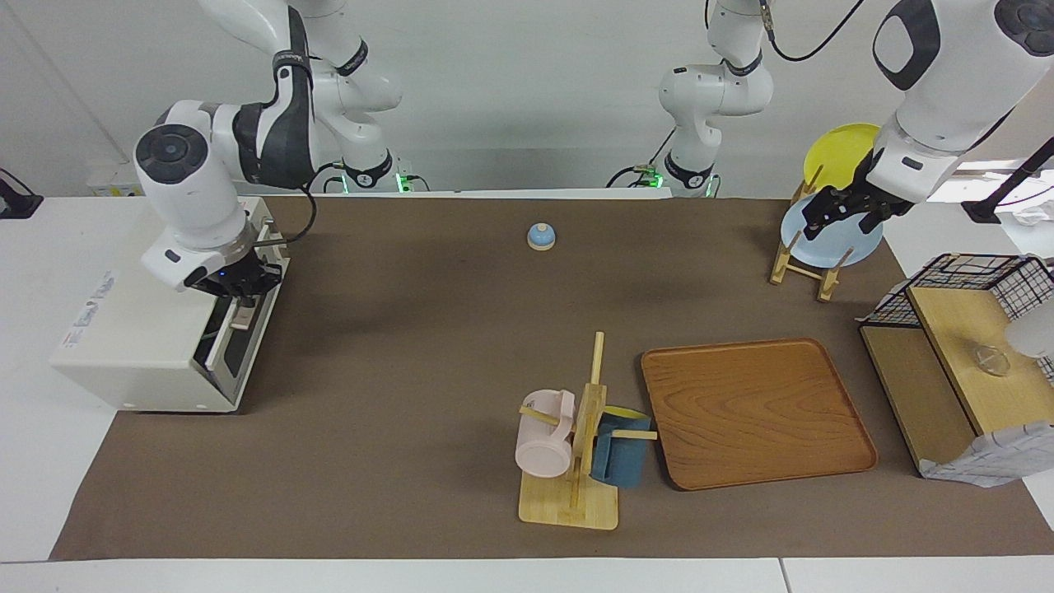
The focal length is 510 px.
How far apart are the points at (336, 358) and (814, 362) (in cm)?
93.2
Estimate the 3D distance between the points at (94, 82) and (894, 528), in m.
2.36
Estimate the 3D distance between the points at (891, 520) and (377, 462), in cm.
85.6
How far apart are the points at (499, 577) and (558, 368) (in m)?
0.37
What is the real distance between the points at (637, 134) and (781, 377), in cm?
116.5
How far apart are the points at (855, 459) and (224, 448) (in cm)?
109.7
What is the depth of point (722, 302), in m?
1.07
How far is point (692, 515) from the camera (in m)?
0.82
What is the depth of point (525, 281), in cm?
110.1
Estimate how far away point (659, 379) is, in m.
0.96
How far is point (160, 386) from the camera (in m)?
0.79
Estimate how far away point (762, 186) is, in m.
2.10
